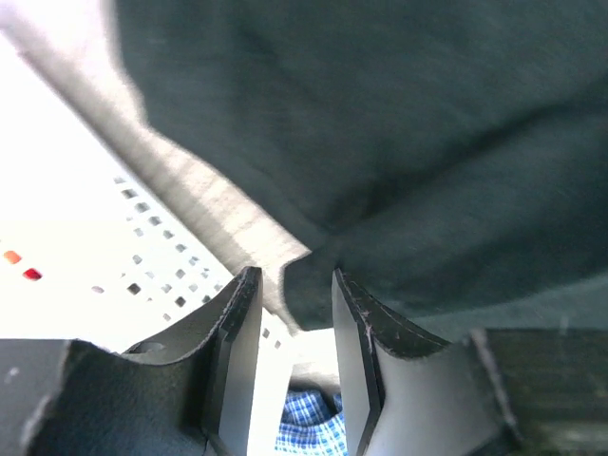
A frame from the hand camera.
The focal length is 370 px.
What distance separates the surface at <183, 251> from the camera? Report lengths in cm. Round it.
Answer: The surface at <183, 251> is at a depth of 22 cm.
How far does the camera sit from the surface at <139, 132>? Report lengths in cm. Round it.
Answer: The surface at <139, 132> lies at roughly 21 cm from the camera.
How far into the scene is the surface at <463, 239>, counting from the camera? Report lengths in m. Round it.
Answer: From the viewpoint of this photo, the surface at <463, 239> is 0.14 m away.
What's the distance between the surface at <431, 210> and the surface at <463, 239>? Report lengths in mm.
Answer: Straight-line distance, the surface at <431, 210> to the surface at <463, 239>: 16 mm.
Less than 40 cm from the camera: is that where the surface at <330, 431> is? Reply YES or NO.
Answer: YES
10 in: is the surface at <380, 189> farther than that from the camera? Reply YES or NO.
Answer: NO
